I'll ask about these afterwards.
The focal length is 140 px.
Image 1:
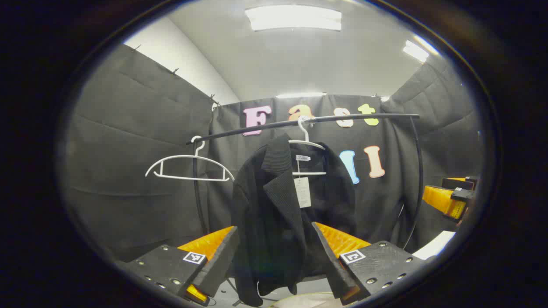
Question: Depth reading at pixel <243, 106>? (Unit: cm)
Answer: It's about 134 centimeters away.

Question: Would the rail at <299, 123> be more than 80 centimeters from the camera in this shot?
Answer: No.

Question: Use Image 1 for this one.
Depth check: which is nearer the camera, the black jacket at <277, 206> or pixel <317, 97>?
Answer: The black jacket at <277, 206> sits closer.

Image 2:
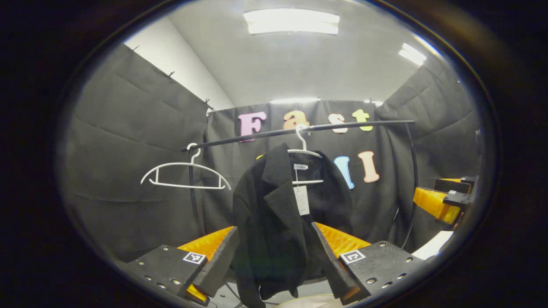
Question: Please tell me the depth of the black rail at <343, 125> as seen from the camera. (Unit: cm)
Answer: Its depth is about 41 centimeters.

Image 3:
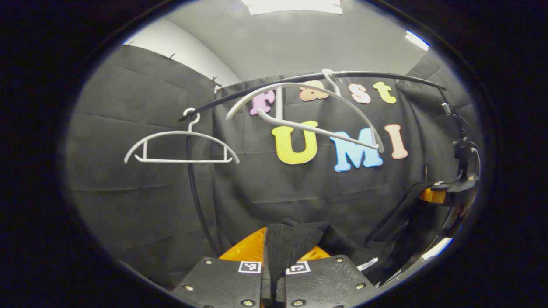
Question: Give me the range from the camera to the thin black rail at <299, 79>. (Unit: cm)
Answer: Looks like 28 centimeters.

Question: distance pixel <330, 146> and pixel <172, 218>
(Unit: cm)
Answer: The distance is about 111 centimeters.

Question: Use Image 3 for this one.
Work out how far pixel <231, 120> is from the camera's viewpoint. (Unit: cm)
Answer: It's about 107 centimeters away.

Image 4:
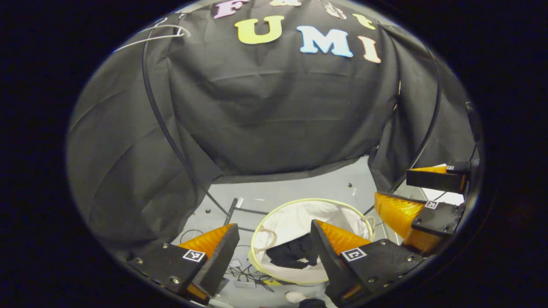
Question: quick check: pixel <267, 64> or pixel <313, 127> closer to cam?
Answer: That would be pixel <267, 64>.

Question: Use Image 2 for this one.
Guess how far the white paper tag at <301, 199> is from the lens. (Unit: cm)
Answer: Around 37 centimeters.

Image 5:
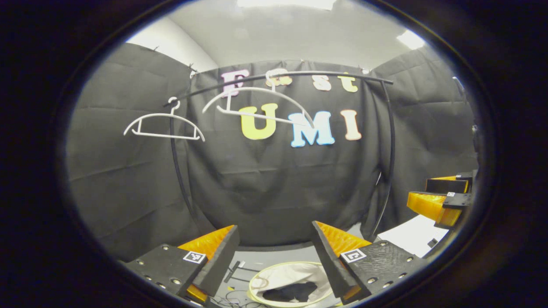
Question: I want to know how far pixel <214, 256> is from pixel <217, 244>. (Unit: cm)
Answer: 2 centimeters or so.

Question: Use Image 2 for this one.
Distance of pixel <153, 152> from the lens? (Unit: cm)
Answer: 63 centimeters, roughly.

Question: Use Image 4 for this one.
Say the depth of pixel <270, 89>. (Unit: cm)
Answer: I'd say 60 centimeters.

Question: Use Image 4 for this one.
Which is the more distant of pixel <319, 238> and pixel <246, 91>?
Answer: I'd go with pixel <246, 91>.

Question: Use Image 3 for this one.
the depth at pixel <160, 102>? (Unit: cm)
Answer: The depth is 61 centimeters.

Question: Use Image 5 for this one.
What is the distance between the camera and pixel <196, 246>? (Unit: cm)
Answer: Around 8 centimeters.

